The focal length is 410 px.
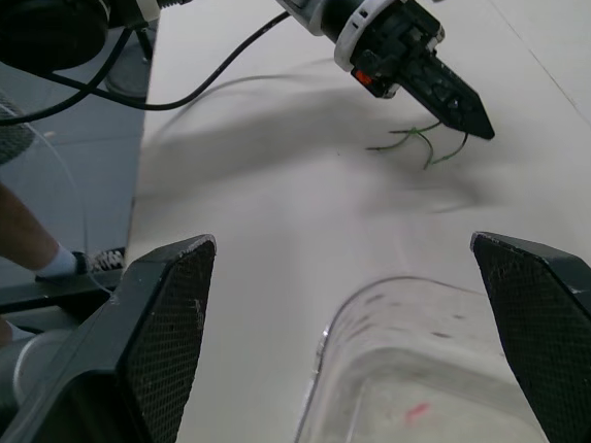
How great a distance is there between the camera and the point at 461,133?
1.093 feet

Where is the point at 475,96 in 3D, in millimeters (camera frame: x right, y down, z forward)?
(120, -84, 260)

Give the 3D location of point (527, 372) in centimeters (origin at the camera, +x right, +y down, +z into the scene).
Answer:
(4.6, 3.0, 7.7)

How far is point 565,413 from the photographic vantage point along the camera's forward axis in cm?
6.6

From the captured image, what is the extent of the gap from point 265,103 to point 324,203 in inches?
4.91

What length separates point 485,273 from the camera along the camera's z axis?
0.319ft

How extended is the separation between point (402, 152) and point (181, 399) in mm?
285

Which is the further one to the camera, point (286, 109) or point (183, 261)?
point (286, 109)

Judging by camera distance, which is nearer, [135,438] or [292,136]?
[135,438]

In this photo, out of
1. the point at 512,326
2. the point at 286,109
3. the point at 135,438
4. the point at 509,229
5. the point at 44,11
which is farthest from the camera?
the point at 286,109

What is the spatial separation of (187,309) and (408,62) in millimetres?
238

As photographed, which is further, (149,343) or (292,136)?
(292,136)

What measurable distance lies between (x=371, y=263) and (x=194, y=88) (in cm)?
24.2

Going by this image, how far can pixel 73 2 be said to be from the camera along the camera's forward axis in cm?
21.7

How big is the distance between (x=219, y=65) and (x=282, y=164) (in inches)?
5.88

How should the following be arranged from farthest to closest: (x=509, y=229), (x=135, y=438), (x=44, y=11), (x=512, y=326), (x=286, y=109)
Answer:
1. (x=286, y=109)
2. (x=509, y=229)
3. (x=44, y=11)
4. (x=512, y=326)
5. (x=135, y=438)

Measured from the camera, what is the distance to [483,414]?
0.702ft

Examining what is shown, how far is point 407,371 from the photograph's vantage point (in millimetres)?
228

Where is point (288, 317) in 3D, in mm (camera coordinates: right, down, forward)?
(-4, 59, 248)

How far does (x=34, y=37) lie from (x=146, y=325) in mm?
231

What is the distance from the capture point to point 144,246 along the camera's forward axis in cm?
28.6

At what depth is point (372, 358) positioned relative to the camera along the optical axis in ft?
0.764

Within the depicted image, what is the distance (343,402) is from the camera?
22.1 centimetres
